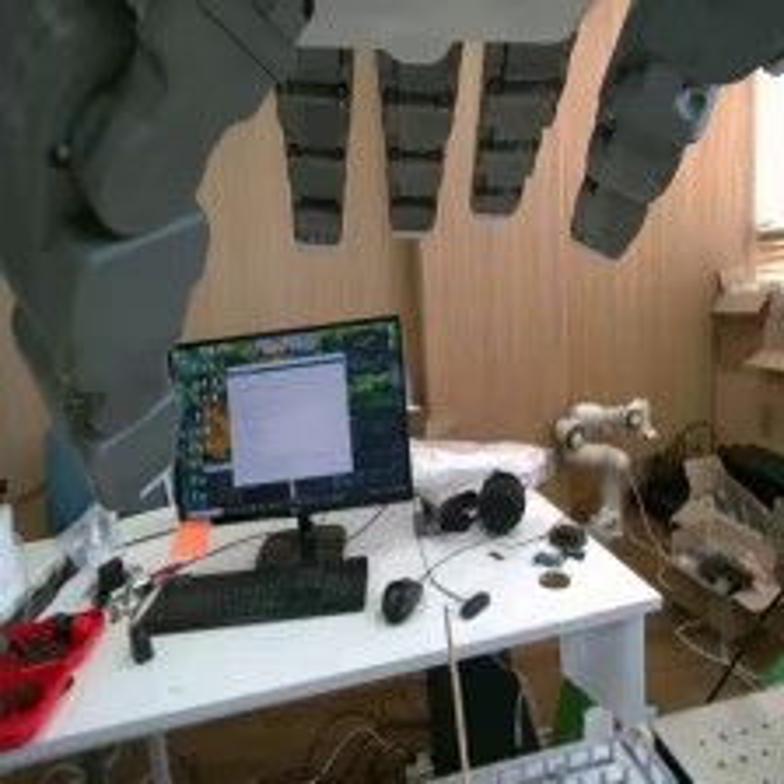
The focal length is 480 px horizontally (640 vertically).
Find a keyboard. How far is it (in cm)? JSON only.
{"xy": [274, 593], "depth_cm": 95.4}
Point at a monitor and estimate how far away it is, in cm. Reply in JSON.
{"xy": [295, 421], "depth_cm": 110.1}
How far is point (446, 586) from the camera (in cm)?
94.2
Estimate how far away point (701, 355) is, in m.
3.071
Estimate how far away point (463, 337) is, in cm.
272.2
